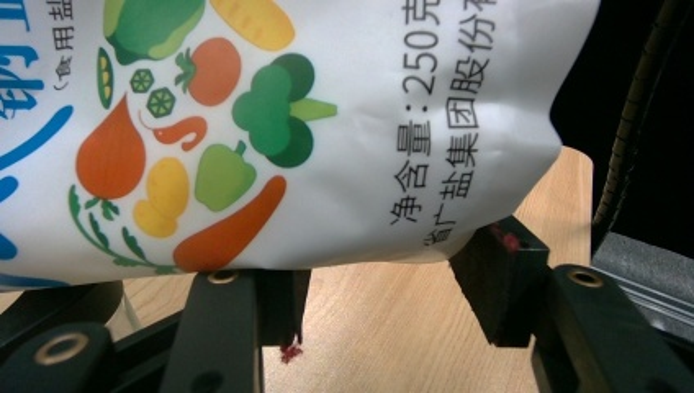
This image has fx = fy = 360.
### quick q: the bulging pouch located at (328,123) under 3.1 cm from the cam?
nope

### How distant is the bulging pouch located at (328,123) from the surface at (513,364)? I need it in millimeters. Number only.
162

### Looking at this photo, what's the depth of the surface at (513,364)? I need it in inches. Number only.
6.5

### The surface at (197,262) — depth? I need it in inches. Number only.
2.7

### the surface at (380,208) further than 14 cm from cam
nope

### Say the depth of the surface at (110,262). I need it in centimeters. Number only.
6.7

